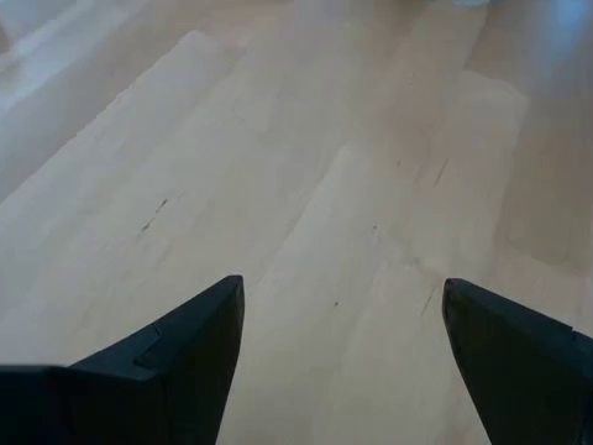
<question>Please report the distance between the lens and pixel (556, 137).</question>
<answer>24.6cm</answer>
<question>Need to know if pixel (145, 194) is further from the camera than pixel (167, 293).</question>
<answer>yes</answer>
<question>Tell me the distance from the camera to pixel (8, 309).</question>
<answer>17.6cm</answer>
<question>Along the viewing direction, how far away is pixel (200, 241)?</question>
<answer>19.8cm</answer>
<question>Pixel (272, 287) — depth?</question>
<answer>18.7cm</answer>
<question>Can you tell how far pixel (292, 271) is from the camera?</question>
<answer>19.1cm</answer>
